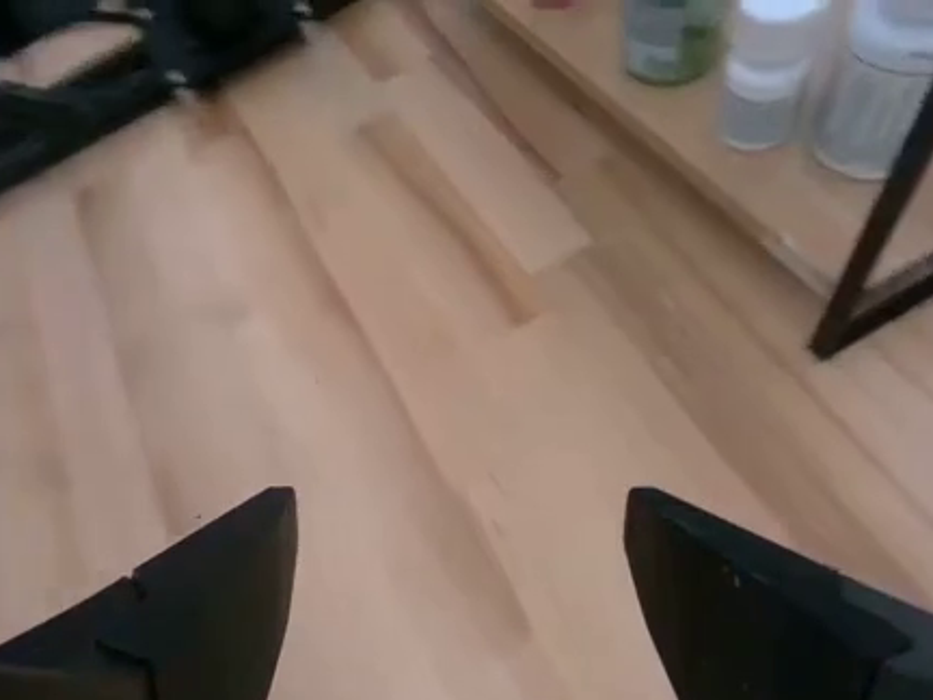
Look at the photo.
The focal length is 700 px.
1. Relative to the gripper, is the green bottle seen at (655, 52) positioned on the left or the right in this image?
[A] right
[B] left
[A]
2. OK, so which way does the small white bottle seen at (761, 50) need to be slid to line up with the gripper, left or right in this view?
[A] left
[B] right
[A]
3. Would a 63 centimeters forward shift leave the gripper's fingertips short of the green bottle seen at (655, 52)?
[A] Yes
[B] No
[B]
